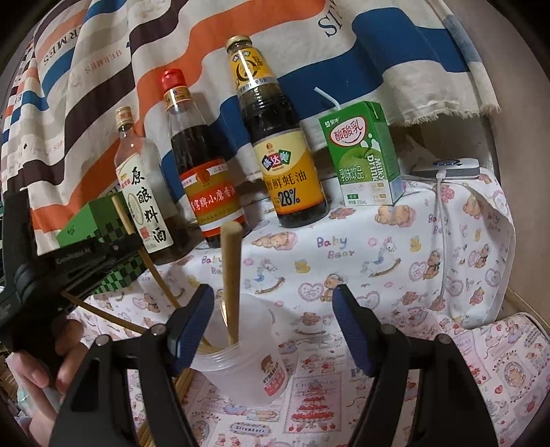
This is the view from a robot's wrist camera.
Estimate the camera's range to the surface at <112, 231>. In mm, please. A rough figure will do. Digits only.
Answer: 236
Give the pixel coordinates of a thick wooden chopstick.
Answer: <229, 275>
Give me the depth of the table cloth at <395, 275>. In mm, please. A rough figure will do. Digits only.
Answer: 208
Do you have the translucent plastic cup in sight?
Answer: Yep.
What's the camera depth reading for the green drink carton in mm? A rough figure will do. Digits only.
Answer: 188
